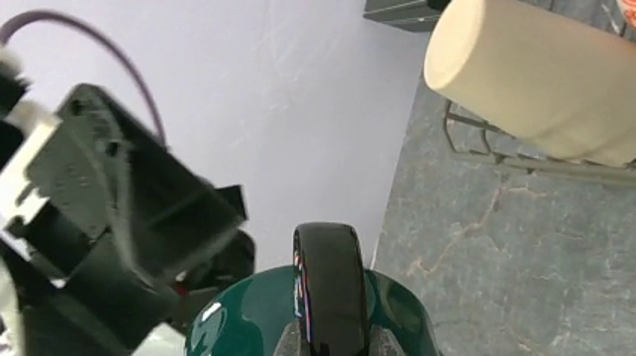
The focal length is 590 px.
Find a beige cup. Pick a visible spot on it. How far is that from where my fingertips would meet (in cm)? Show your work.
Where the fingertips would meet: pixel (347, 338), depth ≈ 14.9 cm
Beige cup: pixel (584, 93), depth ≈ 33.0 cm
Ahead = object depth - fingertip depth = 33.0 - 14.9 = 18.1 cm
Right of the fingertips ≈ 13.1 cm
Down from the fingertips ≈ -11.3 cm
Total distance = √(ahead² + right² + down²) = √(18.1² + 13.1² + (-11.3)²) = 25.0 cm
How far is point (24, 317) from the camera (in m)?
0.258
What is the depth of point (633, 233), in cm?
37.7
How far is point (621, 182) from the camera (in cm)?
35.5
